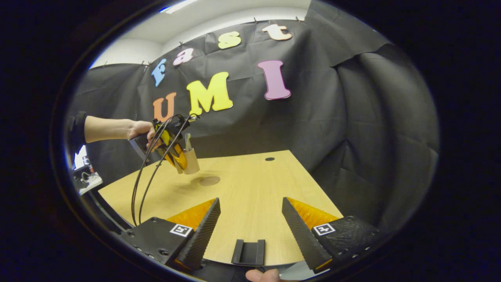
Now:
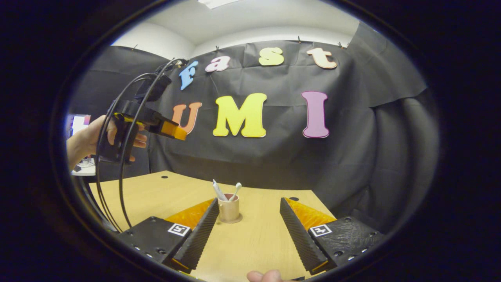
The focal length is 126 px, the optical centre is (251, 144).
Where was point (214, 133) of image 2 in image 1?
[190, 114]
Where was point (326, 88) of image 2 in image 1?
[282, 56]
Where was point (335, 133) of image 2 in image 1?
[298, 93]
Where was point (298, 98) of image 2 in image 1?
[257, 69]
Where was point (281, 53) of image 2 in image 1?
[238, 35]
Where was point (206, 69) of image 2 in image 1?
[173, 63]
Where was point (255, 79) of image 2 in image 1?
[217, 62]
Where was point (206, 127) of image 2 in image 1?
[183, 111]
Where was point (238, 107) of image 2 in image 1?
[206, 87]
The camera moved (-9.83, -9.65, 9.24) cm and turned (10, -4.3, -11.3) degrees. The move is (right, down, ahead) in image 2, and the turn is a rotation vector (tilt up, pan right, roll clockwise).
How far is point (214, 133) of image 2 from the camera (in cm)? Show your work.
In image 1: (190, 114)
Lens distortion: too large to triangulate
Estimated depth: about 82.1 cm
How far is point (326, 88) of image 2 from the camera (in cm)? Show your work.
In image 1: (282, 56)
Lens distortion: too large to triangulate
Estimated depth: about 61.1 cm
